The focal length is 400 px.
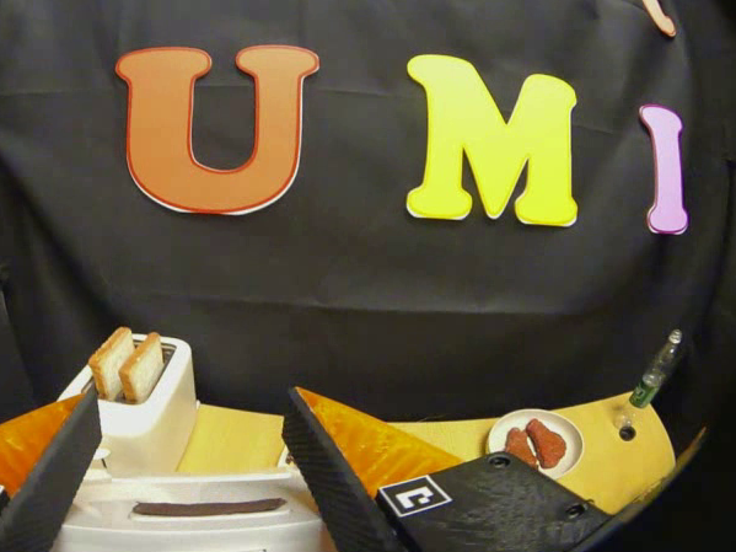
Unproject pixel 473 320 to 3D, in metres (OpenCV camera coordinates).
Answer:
(0.186, 0.086, 0.657)

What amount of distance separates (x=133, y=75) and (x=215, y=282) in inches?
15.44

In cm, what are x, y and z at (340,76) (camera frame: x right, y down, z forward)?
(-1.7, -32.0, 50.3)

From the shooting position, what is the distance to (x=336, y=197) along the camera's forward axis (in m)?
0.562

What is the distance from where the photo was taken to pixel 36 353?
0.553 metres

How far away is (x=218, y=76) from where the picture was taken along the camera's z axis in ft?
1.540

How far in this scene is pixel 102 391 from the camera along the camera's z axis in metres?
0.336

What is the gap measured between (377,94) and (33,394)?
91.6cm

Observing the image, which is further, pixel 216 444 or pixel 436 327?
pixel 436 327

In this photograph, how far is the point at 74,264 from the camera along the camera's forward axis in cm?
50.6

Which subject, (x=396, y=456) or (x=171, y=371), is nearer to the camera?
(x=396, y=456)

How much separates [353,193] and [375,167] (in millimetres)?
54

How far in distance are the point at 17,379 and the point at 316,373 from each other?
1.921 ft

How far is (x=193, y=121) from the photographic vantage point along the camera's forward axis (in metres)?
0.485

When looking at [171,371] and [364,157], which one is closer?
[171,371]

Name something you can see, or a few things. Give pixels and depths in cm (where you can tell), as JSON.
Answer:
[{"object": "toaster", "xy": [149, 417], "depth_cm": 33.1}, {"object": "plate", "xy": [533, 444]}]

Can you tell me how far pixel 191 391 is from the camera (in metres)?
0.485

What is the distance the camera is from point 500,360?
0.692m
